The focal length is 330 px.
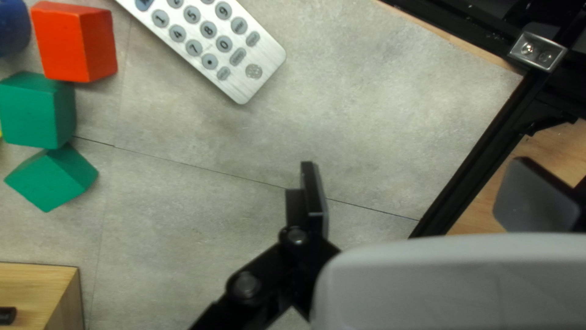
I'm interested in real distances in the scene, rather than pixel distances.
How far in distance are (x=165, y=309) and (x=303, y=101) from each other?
0.912 feet

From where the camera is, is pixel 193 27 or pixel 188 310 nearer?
pixel 193 27

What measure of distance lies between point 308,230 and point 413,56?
18.9cm

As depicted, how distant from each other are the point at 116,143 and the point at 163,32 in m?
0.102

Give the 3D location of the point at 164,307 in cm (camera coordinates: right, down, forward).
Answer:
(-14.0, 15.5, 36.2)

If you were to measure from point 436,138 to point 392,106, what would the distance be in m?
0.055

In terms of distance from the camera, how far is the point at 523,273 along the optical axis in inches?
2.82

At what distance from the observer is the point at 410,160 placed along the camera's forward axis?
29.6 centimetres

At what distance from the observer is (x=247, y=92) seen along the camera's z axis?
0.713ft

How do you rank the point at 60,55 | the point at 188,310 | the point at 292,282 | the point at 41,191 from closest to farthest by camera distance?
1. the point at 292,282
2. the point at 60,55
3. the point at 41,191
4. the point at 188,310

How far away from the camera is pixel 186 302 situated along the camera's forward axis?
362 millimetres

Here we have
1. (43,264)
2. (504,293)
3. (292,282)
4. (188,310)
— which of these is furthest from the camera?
(188,310)

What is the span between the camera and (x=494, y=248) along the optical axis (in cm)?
7.9

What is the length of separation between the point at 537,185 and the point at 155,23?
21.1 centimetres

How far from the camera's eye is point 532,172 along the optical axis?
0.129 m

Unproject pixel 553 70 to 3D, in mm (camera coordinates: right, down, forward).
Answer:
(191, -71, 239)

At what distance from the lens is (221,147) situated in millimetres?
268

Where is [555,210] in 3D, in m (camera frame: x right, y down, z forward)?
(0.095, 0.015, 0.117)

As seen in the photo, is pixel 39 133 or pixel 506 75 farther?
pixel 506 75

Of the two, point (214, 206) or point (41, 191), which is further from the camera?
point (214, 206)

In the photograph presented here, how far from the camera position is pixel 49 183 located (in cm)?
23.5

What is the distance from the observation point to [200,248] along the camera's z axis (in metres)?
0.323

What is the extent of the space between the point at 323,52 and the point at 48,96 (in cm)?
17.9
